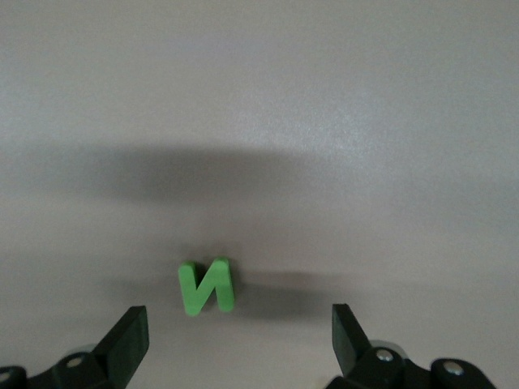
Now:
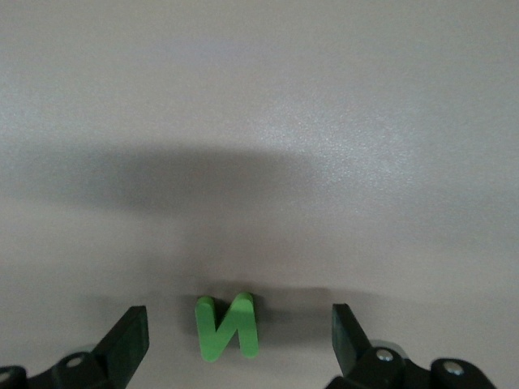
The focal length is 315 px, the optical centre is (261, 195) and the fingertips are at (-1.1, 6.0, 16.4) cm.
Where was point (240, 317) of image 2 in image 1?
[217, 276]
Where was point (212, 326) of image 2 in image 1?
[193, 285]
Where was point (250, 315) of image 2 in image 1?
[226, 275]
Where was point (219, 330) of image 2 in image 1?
[199, 288]
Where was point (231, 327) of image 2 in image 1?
[210, 285]
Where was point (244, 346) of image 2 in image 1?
[221, 300]
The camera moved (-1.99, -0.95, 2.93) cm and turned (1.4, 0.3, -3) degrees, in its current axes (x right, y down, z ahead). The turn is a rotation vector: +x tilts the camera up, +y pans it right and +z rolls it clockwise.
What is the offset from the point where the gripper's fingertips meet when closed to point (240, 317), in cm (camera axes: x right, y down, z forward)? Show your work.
Same point in image 1: (217, 276)
Lens distortion: small
Corrected for the turn = (217, 276) rotated by (-1.4, -0.3, 3) degrees = (211, 282)
Shift in y = 282 - 317 = -35 px
Pixels from centre = 282 - 195 = 87 px
Depth = (focal length × move down - pixels from centre × move ahead) / shift = (315 × (-0.95) - 87 × 2.93) / (-35) = (-299.25 - 254.91) / (-35) = -554.16 / (-35) = 15.8 cm
Right of the camera = (x - centre x) × depth / focal length = (240 - 261) × 15.8 / 315 = -1.1 cm
Down from the camera = (y - centre y) × depth / focal length = (317 - 195) × 15.8 / 315 = 6.1 cm
Offset = (right, down, depth) - fingertips = (-1.1, 6.1, 15.8) - (-1.1, 6.0, 16.4) = (0.0, 0.1, -0.6) cm
Between the fingers? yes
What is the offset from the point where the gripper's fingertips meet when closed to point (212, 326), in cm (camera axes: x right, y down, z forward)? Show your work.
Same point in image 1: (193, 285)
Lens distortion: small
Corrected for the turn = (193, 285) rotated by (-1.4, -0.3, 3) degrees = (186, 290)
Shift in y = 290 - 326 = -36 px
Pixels from centre = 290 - 195 = 95 px
Depth = (focal length × move down - pixels from centre × move ahead) / shift = (315 × (-0.95) - 95 × 2.93) / (-36) = (-299.25 - 278.35) / (-36) = -577.6 / (-36) = 16.0 cm
Right of the camera = (x - centre x) × depth / focal length = (212 - 261) × 16.0 / 315 = -2.5 cm
Down from the camera = (y - centre y) × depth / focal length = (326 - 195) × 16.0 / 315 = 6.7 cm
Offset = (right, down, depth) - fingertips = (-2.5, 6.7, 16.0) - (-1.1, 6.0, 16.4) = (-1.4, 0.7, -0.4) cm
Between the fingers? yes
